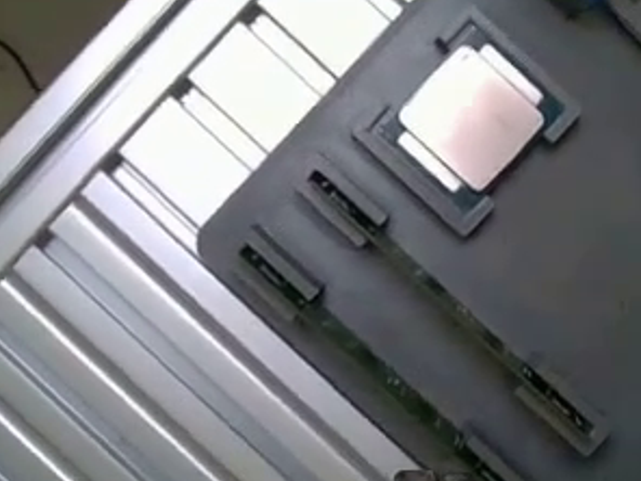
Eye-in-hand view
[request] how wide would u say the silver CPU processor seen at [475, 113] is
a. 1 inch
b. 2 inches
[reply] b
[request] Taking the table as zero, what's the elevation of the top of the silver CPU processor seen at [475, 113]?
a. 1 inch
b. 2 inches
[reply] a
